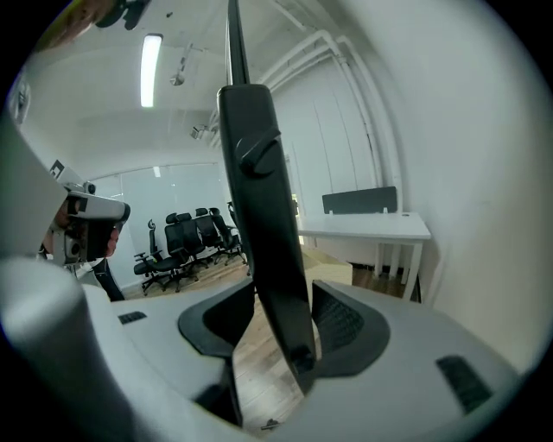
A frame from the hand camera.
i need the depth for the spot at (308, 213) 1803 mm from the camera.
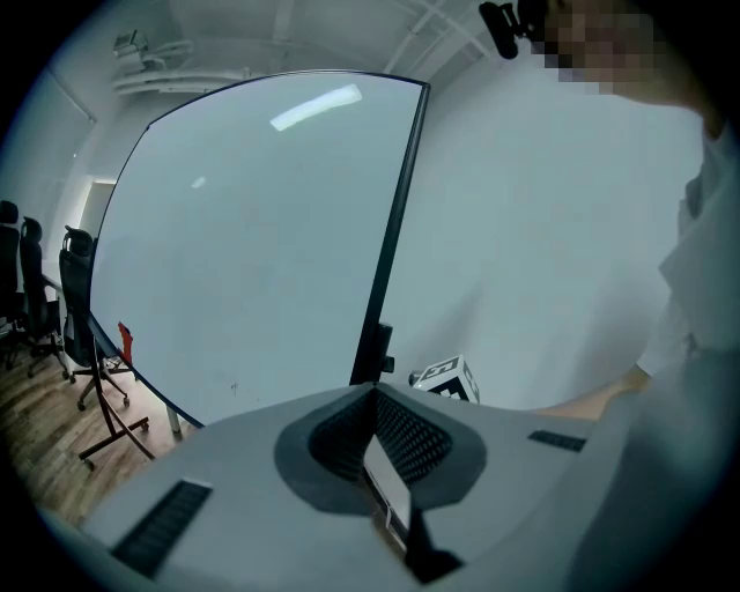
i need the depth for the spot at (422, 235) 971 mm from the camera.
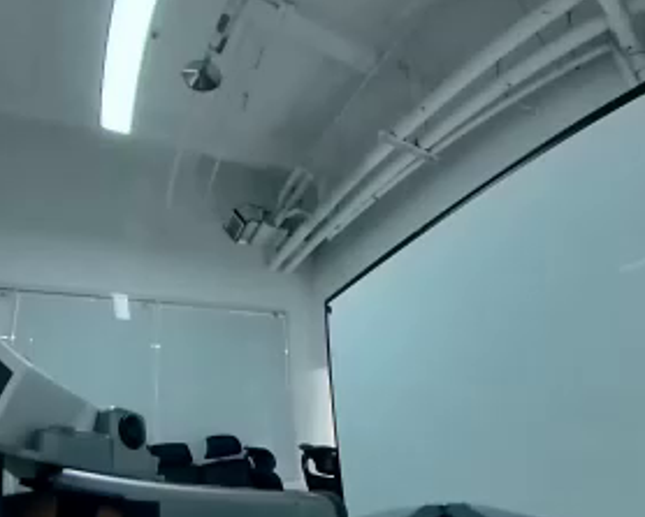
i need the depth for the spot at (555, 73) 1433 mm from the camera.
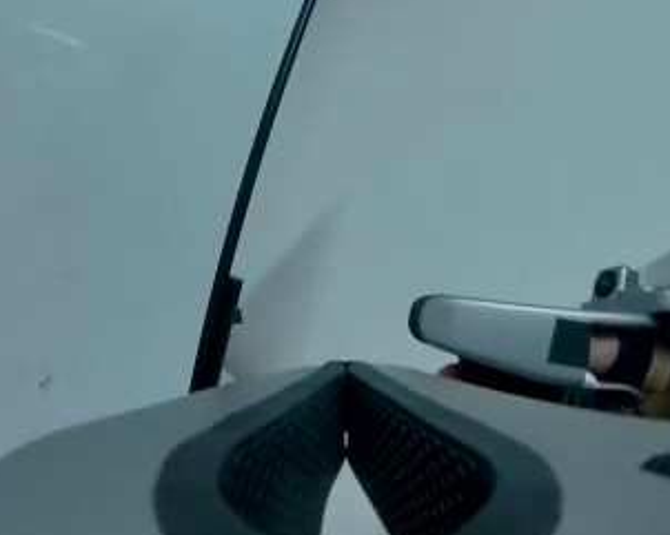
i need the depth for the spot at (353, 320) 867 mm from the camera.
